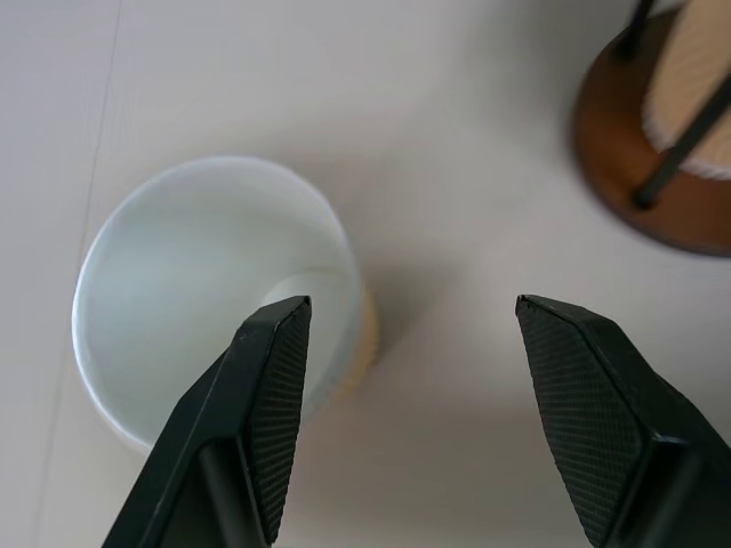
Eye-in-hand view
(1) pixel (x=631, y=78) further from lens than pixel (x=123, y=414)
Answer in JSON.
Solution: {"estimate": true}
(2) What's the camera depth reading for pixel (x=305, y=322) in centimeters? Answer in JSON.
Solution: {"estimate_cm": 9.6}
(3) Given pixel (x=728, y=247) and pixel (x=555, y=171), return the one closer to the camera. Answer in JSON.
Solution: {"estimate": "pixel (x=728, y=247)"}
(4) What distance separates pixel (x=599, y=131) from the camera in centimeters? Answer in JSON.
Solution: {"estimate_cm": 17.3}
